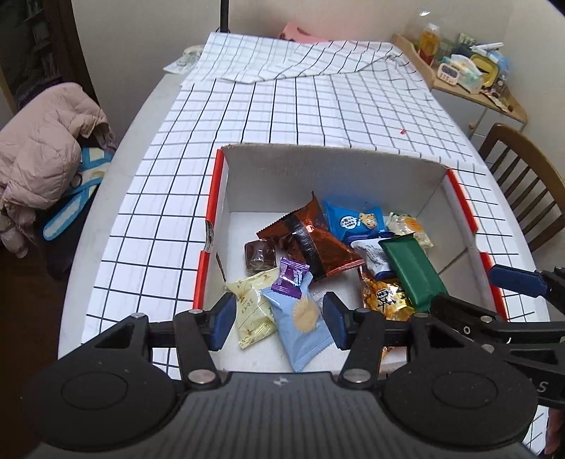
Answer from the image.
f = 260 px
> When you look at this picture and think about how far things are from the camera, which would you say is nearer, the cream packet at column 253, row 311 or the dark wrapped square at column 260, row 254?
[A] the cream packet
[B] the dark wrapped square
A
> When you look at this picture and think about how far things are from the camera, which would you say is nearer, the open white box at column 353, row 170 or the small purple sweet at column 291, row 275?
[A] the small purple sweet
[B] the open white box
A
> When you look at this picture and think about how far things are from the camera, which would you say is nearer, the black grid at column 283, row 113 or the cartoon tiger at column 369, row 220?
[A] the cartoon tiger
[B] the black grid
A
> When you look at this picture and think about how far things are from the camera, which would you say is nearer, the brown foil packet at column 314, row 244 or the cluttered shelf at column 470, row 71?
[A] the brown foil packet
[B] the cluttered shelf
A
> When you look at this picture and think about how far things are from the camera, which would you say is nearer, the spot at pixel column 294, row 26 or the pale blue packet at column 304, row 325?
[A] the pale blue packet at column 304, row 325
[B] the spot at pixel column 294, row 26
A
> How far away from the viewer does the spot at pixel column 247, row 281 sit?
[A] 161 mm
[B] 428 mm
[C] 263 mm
C
